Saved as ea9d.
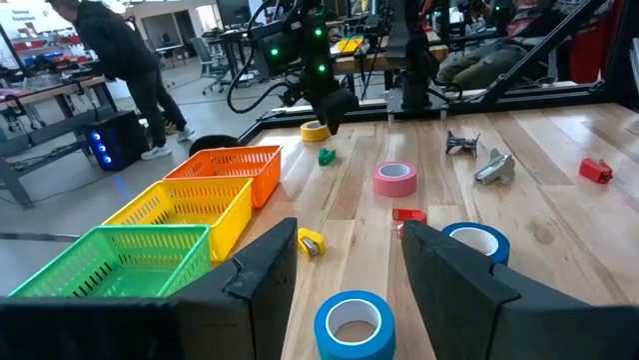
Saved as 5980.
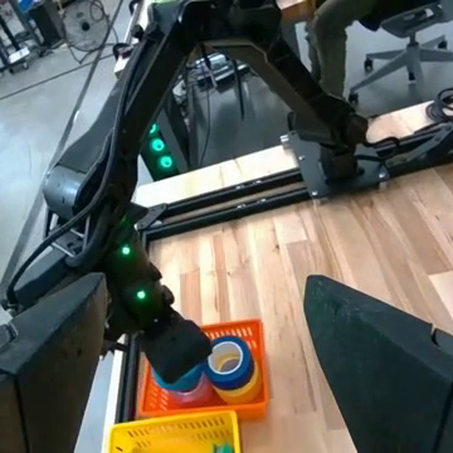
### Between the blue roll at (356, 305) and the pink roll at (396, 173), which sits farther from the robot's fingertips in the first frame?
The pink roll.

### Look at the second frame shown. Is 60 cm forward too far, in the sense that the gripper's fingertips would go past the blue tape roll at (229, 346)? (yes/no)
Yes.

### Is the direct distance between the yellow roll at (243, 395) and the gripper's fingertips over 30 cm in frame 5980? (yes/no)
Yes.

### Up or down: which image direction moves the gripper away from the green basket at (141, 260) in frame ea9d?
Up.

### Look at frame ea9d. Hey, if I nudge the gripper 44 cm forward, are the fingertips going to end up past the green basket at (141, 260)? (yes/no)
Yes.

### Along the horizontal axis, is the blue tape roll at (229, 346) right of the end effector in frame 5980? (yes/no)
Yes.

